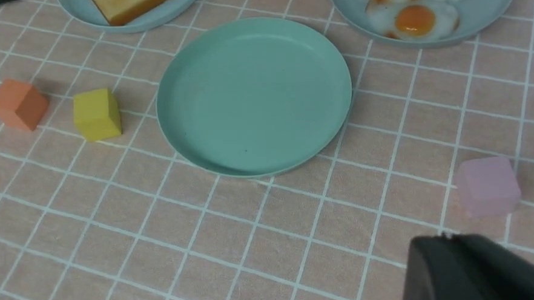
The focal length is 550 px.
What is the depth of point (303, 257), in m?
0.447
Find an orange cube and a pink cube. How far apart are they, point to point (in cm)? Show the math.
Orange cube: at (20, 103), depth ≈ 53.8 cm
Pink cube: at (485, 179), depth ≈ 42.0 cm
Offset in the image plane ≈ 40.5 cm
Depth offset = 53.8 - 42.0 = 11.8 cm
Total distance = √(offset in the image plane² + depth offset²) = √(40.5² + 11.8²) = 42.2 cm
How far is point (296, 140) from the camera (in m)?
0.501
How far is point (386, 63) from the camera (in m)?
0.534
